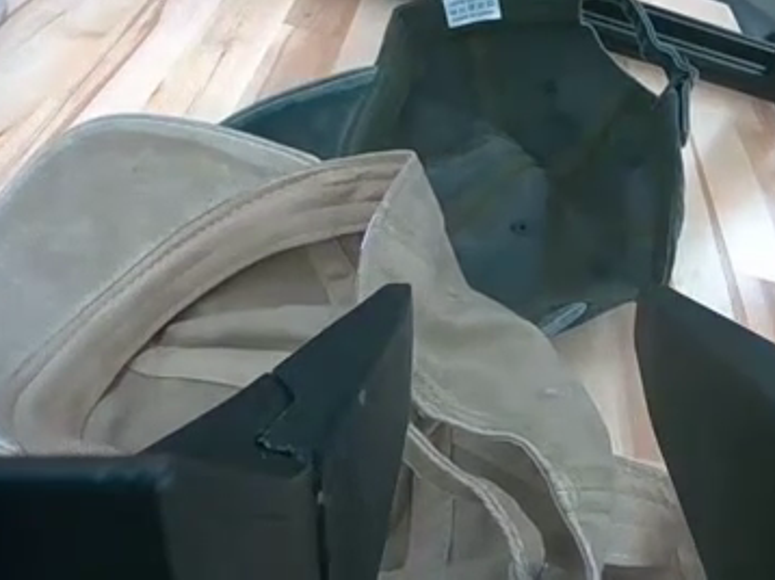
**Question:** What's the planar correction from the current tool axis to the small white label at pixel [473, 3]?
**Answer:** Left: 0.7 centimetres, then up: 2.3 centimetres

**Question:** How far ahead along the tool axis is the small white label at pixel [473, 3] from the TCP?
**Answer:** 31.2 centimetres

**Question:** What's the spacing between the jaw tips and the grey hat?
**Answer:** 31.5 centimetres

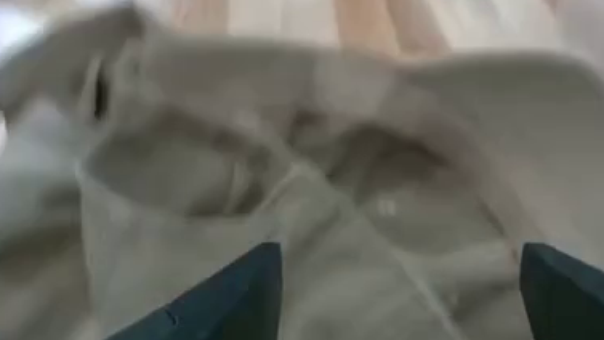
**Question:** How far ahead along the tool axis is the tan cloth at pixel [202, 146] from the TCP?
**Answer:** 12.4 centimetres

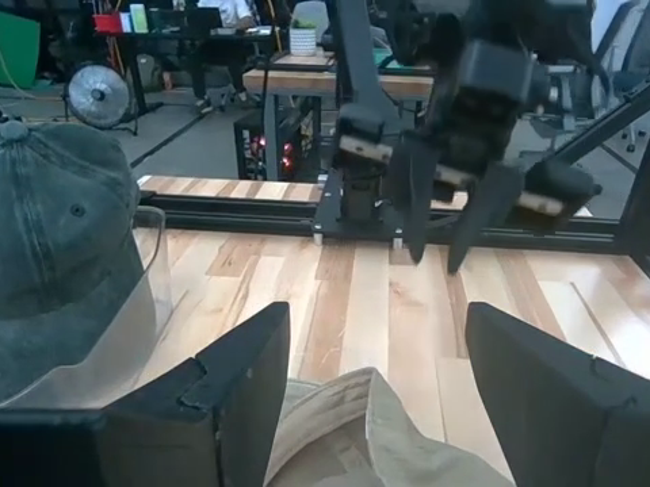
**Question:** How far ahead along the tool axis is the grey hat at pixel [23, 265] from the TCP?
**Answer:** 20.6 centimetres

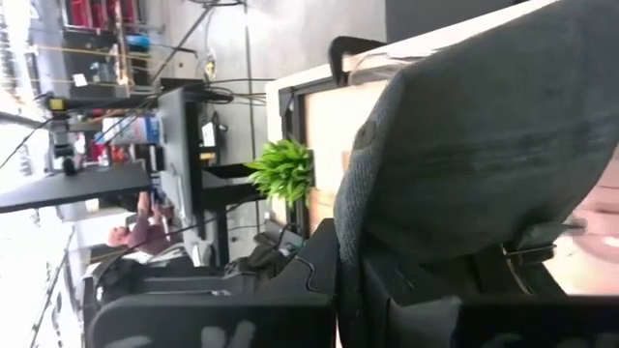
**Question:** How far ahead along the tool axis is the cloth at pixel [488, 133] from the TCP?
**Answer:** 1.7 centimetres

